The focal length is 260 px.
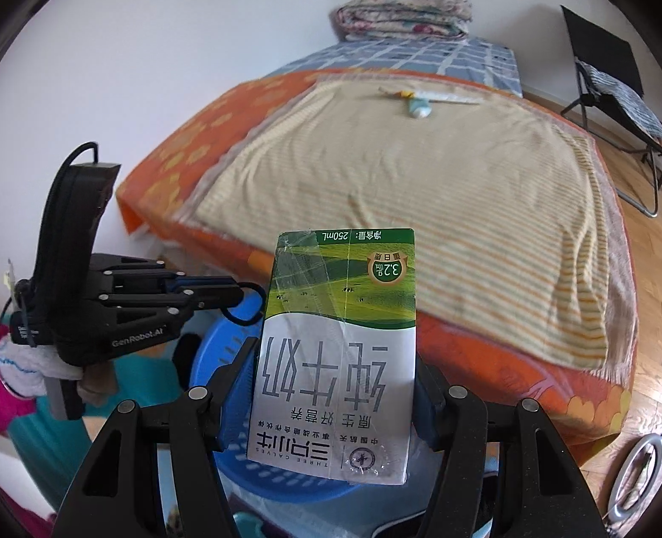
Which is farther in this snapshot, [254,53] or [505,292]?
[254,53]

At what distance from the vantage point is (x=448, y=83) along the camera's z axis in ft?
1.341

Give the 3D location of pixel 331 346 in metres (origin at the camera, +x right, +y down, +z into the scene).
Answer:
(0.000, 0.028, 0.090)

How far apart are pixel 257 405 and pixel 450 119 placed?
0.433 m

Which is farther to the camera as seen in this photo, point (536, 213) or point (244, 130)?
point (244, 130)

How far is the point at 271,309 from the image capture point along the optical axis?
102 millimetres

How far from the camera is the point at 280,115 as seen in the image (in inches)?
17.70

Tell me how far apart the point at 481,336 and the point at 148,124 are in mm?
999

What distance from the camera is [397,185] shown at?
10.76 inches

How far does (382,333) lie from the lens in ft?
0.291

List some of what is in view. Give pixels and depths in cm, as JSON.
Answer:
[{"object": "milk carton", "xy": [338, 353], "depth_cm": 8.9}]

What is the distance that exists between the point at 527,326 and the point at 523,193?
0.163 metres

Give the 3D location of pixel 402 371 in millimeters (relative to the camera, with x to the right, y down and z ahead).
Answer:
(25, 35, 83)

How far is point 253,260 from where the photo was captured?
0.889ft

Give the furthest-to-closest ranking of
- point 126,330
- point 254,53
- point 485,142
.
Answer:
point 254,53 → point 485,142 → point 126,330

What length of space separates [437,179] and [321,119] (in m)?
0.239

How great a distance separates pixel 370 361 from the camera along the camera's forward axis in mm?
86

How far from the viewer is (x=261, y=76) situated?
0.882 m
